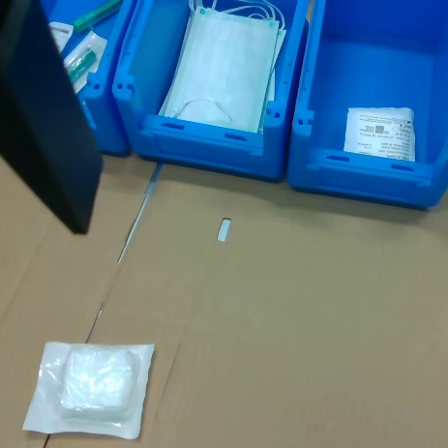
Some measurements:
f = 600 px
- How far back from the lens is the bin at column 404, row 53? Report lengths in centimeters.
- 68.4 centimeters
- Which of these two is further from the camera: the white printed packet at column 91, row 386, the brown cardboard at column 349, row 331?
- the brown cardboard
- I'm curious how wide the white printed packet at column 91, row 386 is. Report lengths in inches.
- 3.3 inches
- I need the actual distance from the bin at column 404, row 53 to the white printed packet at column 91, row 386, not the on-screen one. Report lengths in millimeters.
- 485 millimeters
